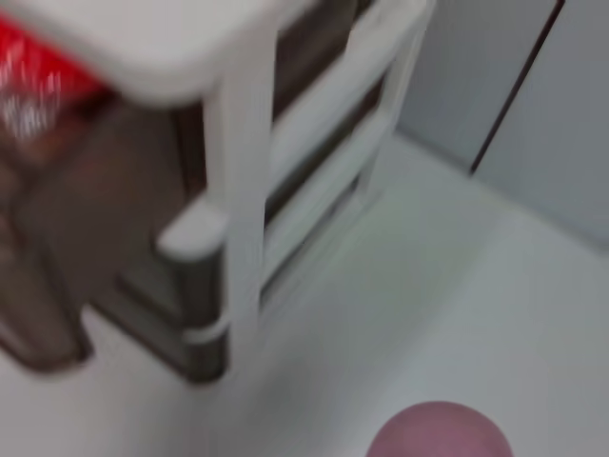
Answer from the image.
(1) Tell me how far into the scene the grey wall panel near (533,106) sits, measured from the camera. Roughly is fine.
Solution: Depth: 48 cm.
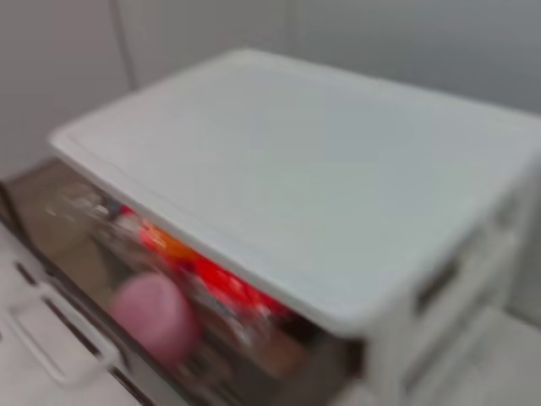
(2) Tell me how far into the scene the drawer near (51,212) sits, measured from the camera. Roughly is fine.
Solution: Depth: 55 cm.
